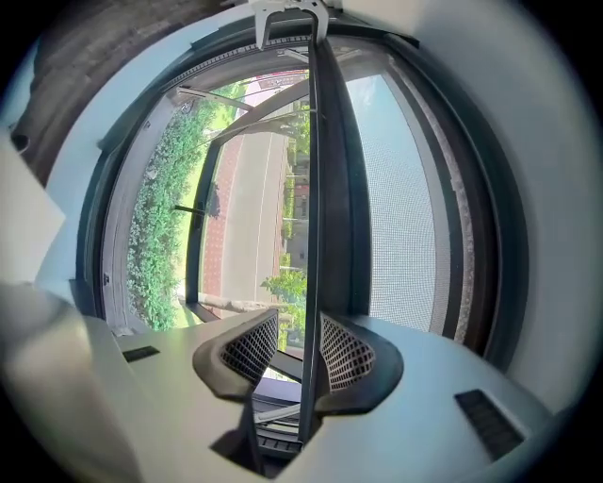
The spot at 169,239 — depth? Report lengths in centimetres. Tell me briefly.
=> 280.1 cm from the camera.
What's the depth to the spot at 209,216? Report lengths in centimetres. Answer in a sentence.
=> Its depth is about 51.4 cm.
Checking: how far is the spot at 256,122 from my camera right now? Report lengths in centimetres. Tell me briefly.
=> Close to 42.9 cm.
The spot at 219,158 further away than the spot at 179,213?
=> No.
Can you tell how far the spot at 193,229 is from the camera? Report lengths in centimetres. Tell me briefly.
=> Around 51.2 cm.
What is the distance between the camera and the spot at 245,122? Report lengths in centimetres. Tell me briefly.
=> Looks like 43.6 cm.
